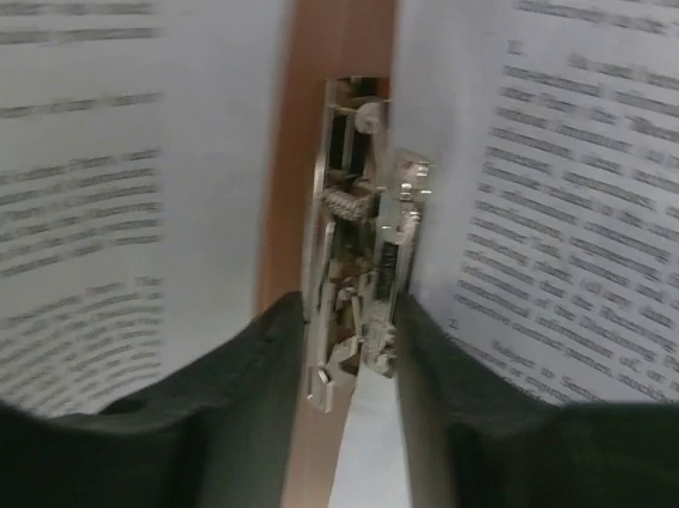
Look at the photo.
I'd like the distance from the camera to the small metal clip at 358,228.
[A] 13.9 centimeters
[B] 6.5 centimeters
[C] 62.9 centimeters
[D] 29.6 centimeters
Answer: [A]
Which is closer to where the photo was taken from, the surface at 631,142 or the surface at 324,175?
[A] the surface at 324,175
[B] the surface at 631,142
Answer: [B]
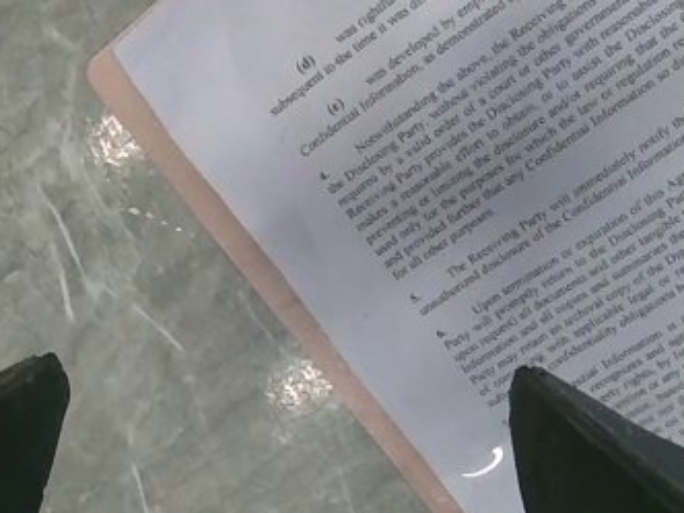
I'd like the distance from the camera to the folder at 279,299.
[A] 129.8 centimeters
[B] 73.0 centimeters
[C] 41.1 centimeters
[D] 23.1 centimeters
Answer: [D]
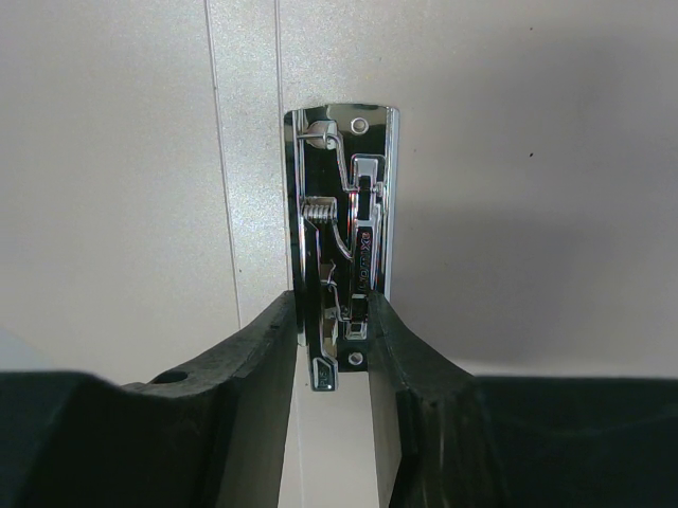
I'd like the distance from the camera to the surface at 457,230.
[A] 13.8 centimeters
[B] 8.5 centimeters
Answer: [A]
